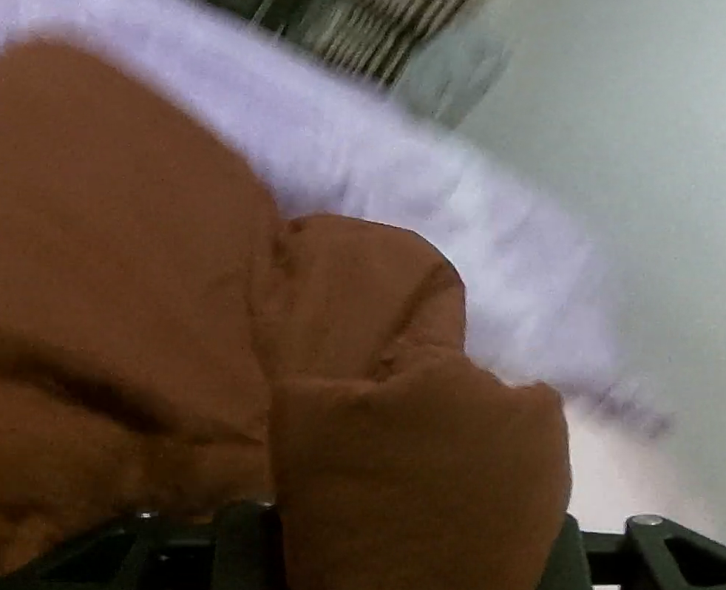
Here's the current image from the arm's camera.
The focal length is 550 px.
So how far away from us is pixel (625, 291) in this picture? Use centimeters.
135.7 cm
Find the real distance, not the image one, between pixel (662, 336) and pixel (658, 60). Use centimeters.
96.1 cm
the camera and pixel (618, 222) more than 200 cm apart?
no
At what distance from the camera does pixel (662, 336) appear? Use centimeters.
122.2 cm
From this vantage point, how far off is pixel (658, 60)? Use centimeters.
151.3 cm
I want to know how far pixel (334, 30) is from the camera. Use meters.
2.156 m
